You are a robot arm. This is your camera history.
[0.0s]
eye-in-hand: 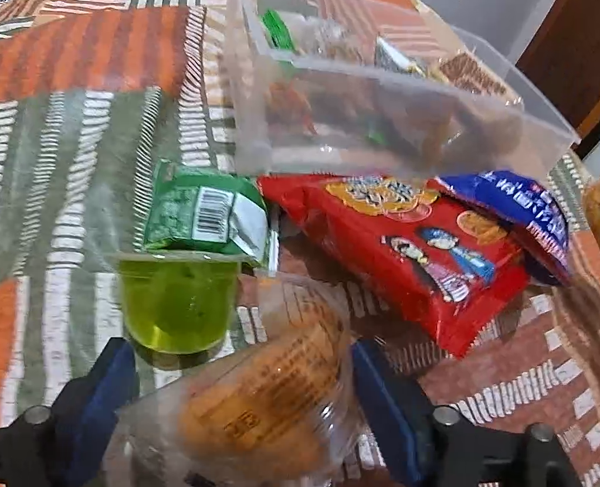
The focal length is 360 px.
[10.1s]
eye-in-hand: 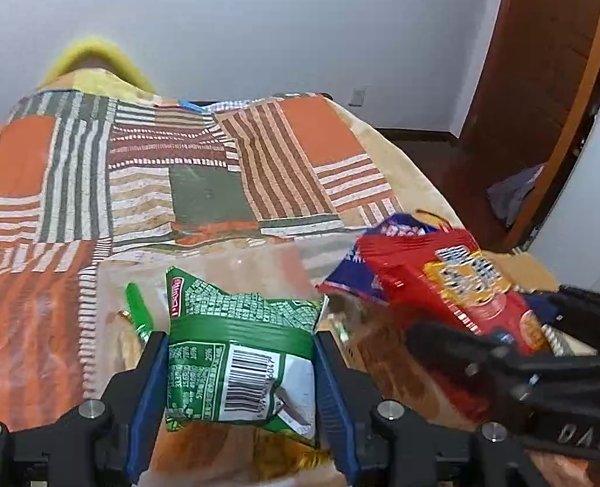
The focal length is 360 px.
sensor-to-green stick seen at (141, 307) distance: 21.0cm
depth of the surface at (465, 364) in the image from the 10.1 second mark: 12.7cm
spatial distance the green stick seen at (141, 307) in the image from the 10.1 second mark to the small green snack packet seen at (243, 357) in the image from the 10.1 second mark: 14.4cm
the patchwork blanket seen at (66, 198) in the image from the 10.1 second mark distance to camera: 41.4cm
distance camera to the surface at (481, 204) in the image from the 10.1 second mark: 176.1cm
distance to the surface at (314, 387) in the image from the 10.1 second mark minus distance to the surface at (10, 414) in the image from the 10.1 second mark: -6.1cm
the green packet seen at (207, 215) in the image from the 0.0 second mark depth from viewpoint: 15.6cm
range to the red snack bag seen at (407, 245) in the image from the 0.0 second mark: 13.4cm
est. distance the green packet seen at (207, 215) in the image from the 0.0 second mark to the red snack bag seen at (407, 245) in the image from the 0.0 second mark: 8.6cm
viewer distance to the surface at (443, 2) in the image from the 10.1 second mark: 155.1cm
